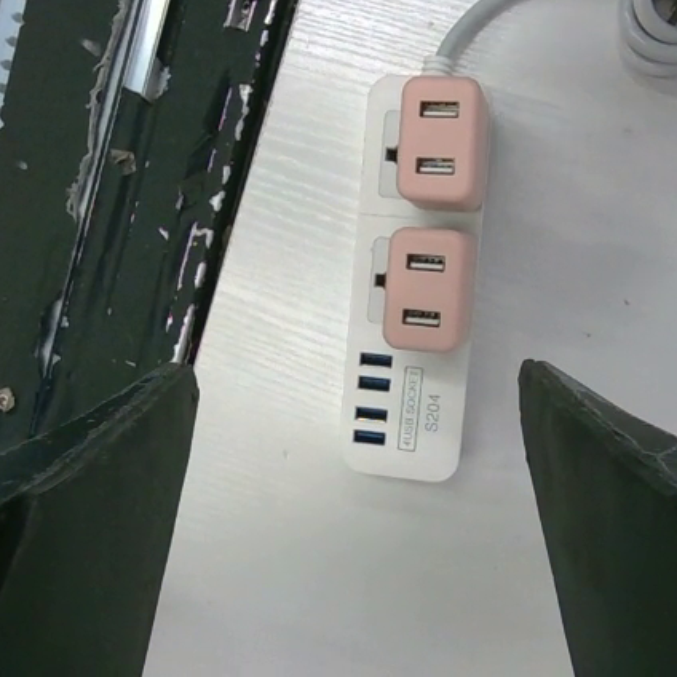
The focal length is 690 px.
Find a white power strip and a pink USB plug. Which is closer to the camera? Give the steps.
White power strip: at (404, 401), depth ≈ 27.3 cm
Pink USB plug: at (446, 114), depth ≈ 22.0 cm
Depths: 22.0 < 27.3
Answer: pink USB plug
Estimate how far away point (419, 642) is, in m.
0.31
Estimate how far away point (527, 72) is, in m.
0.29
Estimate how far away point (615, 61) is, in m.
0.28
